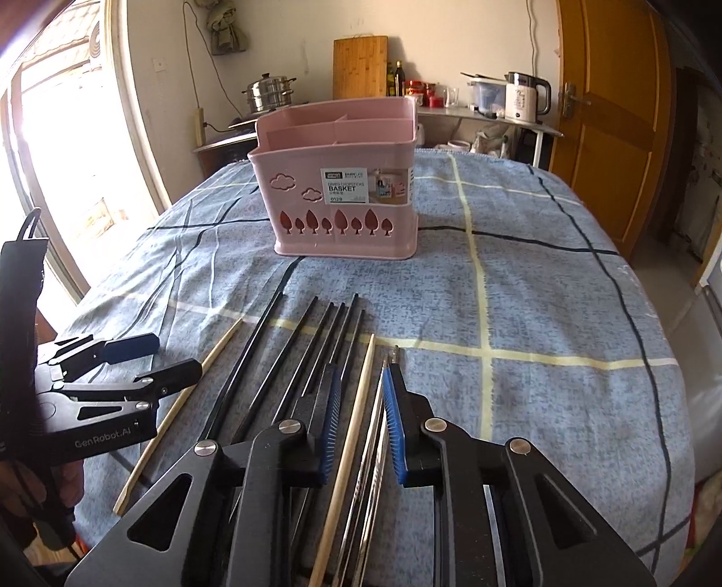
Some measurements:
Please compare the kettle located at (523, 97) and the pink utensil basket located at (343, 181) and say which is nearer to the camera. the pink utensil basket
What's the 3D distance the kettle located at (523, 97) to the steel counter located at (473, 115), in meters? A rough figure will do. 0.25 meters
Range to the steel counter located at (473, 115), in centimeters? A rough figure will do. 92 centimeters
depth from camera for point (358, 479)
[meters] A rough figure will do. 0.13 meters
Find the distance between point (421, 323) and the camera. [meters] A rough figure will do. 0.20 meters
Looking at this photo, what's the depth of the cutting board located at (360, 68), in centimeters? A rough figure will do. 110 centimeters
